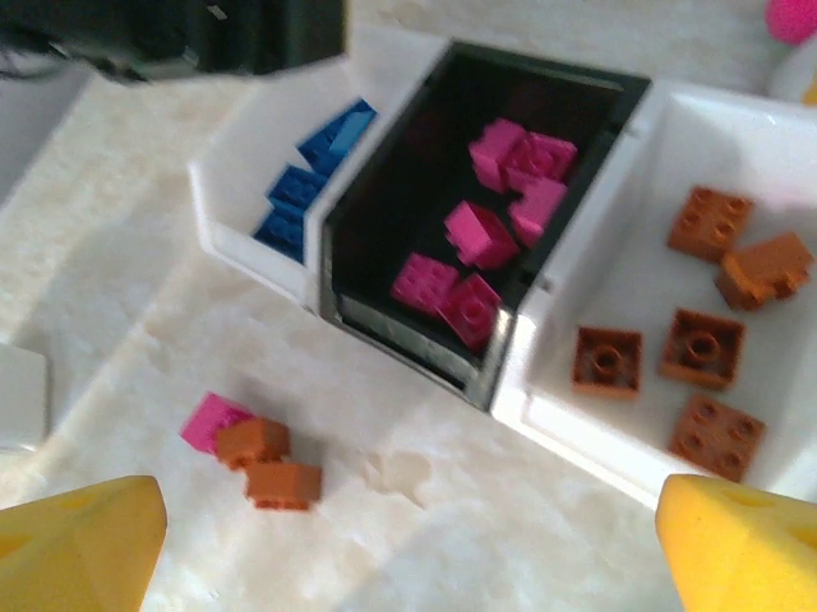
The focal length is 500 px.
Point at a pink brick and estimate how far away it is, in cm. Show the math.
Position in the image: (207, 420)
Edge pixels: (196, 449), (230, 403)
Size in pixels = √((230 − 196)² + (449 − 403)²) = 57 px
True size ≈ 3.3 cm
Distance = focal length × true size ÷ size in pixels = 500 × 3.3 ÷ 57 = 28.9 cm
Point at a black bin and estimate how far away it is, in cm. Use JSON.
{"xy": [383, 191], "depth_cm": 29.0}
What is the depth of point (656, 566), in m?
0.23
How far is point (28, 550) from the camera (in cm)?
6.5
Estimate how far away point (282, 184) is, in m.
0.38
